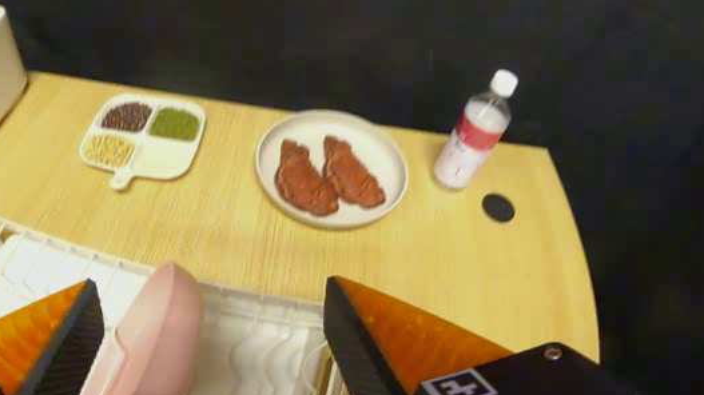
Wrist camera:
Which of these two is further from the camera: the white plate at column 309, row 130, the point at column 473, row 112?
The white plate at column 309, row 130 is the more distant one.

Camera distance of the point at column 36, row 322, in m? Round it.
It's 0.10m away.

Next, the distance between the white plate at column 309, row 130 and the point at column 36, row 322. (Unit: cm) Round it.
Roughly 53cm.

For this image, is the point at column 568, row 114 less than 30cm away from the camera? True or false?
False

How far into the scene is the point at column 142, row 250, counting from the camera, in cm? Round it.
About 43cm.

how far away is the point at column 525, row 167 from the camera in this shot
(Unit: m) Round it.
Close to 0.67m.

